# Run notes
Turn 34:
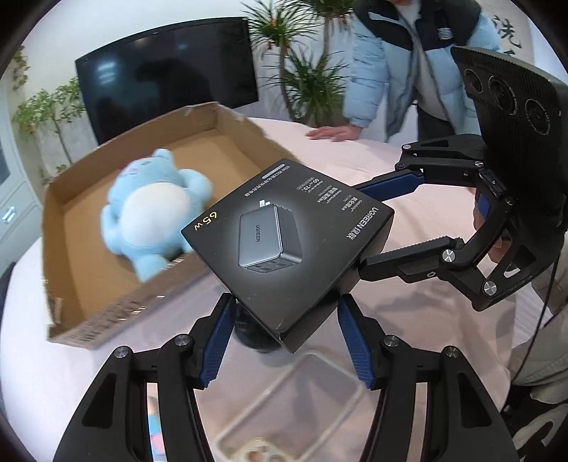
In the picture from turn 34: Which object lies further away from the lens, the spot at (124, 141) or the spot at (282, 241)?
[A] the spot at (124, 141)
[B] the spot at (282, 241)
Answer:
A
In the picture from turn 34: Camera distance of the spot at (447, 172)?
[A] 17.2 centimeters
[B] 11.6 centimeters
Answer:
B
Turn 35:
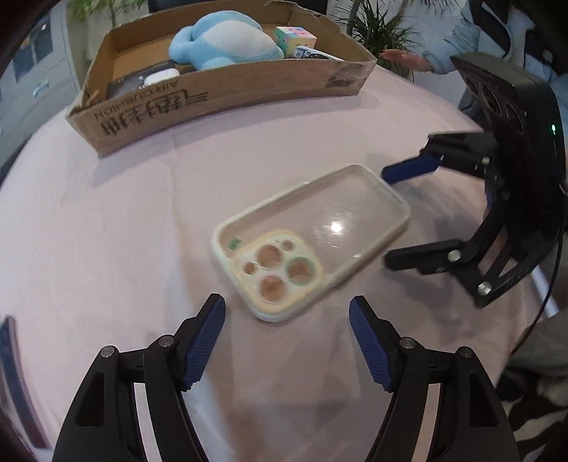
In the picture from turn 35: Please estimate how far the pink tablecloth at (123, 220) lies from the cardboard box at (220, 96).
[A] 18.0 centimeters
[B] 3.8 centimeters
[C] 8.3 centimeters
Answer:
A
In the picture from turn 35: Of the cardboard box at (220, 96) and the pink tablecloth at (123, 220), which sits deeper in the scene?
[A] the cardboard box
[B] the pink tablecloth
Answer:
A
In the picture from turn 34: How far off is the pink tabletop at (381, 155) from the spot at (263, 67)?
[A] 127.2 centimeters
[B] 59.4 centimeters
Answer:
A
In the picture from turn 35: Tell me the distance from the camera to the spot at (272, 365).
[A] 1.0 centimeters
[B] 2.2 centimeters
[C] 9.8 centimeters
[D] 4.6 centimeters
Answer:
C
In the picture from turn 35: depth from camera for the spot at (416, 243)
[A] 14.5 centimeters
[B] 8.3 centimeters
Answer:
A
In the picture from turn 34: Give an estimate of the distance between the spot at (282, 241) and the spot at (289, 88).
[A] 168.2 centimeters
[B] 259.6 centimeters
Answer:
A
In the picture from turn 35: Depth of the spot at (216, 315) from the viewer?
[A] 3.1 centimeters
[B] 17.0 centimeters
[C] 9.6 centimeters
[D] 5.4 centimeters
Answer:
C
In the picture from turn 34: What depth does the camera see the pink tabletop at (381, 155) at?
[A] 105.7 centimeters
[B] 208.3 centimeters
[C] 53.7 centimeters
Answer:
C
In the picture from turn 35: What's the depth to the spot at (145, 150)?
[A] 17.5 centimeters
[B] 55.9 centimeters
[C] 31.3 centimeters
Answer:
A
